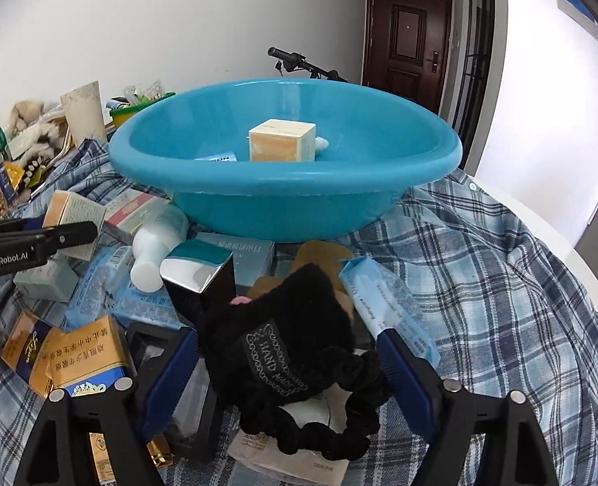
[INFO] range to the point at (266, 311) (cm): 10.0
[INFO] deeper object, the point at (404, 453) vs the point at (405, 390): point at (404, 453)
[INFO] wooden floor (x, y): Not in frame.
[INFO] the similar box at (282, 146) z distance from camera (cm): 26.0
